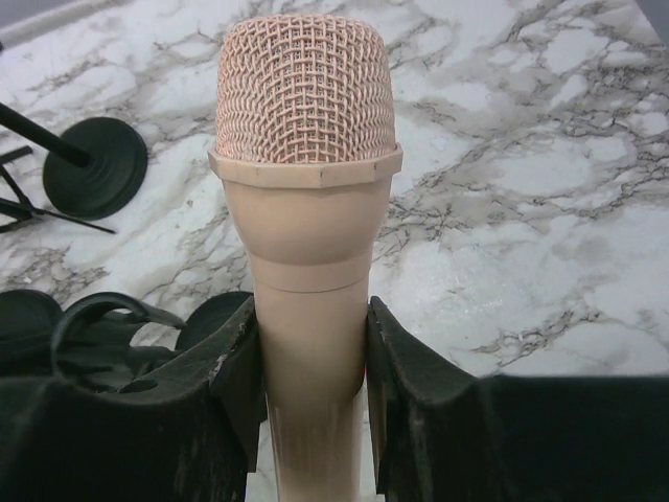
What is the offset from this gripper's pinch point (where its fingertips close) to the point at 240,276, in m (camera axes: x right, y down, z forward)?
(-0.082, 0.001, 0.224)

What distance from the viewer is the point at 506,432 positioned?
0.031 meters

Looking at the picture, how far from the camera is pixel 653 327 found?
1.008 feet

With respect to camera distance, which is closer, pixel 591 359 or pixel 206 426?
pixel 206 426

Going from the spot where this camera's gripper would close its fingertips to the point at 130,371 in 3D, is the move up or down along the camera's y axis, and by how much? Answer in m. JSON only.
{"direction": "down", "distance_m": 0.032}

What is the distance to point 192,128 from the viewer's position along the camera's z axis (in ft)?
1.387

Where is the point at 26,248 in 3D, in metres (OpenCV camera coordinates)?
(-0.324, -0.006, 0.421)

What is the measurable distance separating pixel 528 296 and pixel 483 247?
0.053 meters

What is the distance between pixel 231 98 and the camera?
0.094m

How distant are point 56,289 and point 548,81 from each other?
0.510m

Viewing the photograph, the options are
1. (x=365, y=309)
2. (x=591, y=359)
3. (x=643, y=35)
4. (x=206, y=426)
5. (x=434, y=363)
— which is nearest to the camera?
(x=206, y=426)

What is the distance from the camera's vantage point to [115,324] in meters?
0.162

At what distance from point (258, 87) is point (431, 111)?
32.6 centimetres

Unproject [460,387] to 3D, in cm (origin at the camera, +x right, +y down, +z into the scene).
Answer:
(2.1, 2.3, 6.9)

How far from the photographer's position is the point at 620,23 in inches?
14.65

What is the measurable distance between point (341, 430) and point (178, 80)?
434 millimetres

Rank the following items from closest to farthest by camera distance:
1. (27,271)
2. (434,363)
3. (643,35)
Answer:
1. (434,363)
2. (643,35)
3. (27,271)

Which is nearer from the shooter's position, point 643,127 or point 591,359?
point 591,359

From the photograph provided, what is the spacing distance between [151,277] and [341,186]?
34.9 centimetres

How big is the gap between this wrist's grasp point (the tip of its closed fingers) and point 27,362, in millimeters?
126

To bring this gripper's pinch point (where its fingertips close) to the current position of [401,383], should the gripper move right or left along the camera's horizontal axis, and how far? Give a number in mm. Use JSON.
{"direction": "right", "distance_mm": 17}

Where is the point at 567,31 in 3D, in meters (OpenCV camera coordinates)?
(0.215, -0.208, 0.379)

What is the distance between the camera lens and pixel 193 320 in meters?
0.350

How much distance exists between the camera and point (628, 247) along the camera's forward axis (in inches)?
12.77

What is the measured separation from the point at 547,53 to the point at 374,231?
0.374 m

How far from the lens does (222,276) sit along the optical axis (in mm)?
377

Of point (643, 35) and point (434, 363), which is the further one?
point (643, 35)
